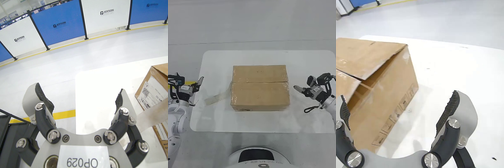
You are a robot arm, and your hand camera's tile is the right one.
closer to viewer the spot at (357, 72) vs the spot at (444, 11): spot at (357, 72)
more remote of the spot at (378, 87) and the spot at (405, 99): spot at (405, 99)
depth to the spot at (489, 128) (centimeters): 25.5
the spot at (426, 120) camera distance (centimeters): 28.6
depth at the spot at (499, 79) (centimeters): 31.9
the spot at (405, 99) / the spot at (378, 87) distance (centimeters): 12.1
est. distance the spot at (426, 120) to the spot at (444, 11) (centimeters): 223.1
